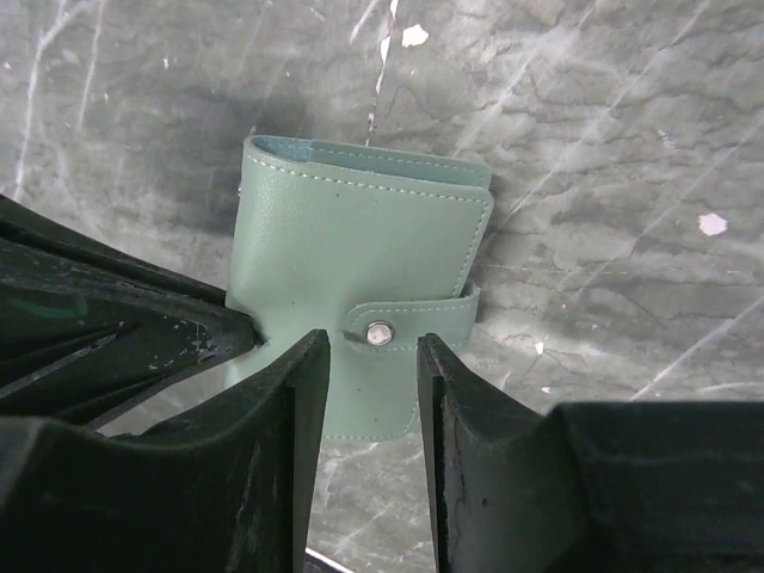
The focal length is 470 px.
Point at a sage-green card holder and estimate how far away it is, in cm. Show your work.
Position in the image: (356, 238)
Endpoints: (229, 278), (475, 308)
Apparent size = √((475 - 229)² + (308 - 278)²) = 248 px
Physical size ≈ 7.9 cm
Distance = focal length · physical size / apparent size = 470 · 7.9 / 248 = 15.0 cm
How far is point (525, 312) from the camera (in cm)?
17.3
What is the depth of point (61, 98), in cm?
21.4
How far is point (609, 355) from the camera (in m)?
0.167
